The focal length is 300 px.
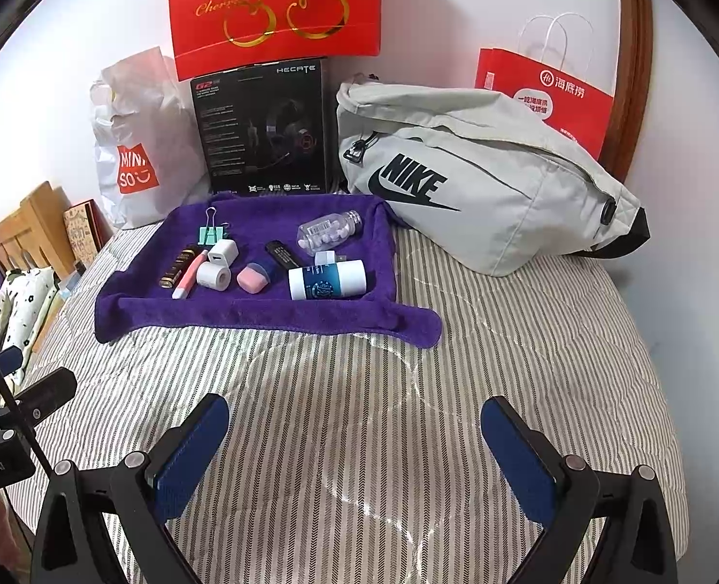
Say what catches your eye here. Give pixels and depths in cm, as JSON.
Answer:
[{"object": "white-and-teal jar", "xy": [327, 280], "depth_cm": 28.6}]

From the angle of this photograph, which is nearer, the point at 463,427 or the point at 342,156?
the point at 463,427

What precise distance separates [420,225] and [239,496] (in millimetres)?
354

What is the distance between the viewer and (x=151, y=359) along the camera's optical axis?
0.840ft

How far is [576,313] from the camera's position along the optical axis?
1.013 feet

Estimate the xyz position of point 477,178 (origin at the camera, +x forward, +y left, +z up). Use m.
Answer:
(0.288, -0.127, 0.124)

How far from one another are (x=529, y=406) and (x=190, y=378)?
12.58 inches

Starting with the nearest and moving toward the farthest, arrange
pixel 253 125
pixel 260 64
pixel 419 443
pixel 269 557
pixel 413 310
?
pixel 269 557
pixel 419 443
pixel 413 310
pixel 260 64
pixel 253 125

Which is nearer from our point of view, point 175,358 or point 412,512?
point 412,512

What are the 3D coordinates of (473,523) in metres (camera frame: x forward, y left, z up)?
(0.159, -0.086, -0.168)

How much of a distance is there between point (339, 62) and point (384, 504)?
0.567 meters

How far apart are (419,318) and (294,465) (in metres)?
0.160

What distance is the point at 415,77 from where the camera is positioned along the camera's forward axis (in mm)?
396

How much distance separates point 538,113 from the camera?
0.328 meters

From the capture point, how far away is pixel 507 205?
273 mm

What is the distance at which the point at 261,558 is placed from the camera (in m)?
0.139

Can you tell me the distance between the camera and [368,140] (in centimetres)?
39.9

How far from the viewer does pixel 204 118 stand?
36.9 centimetres
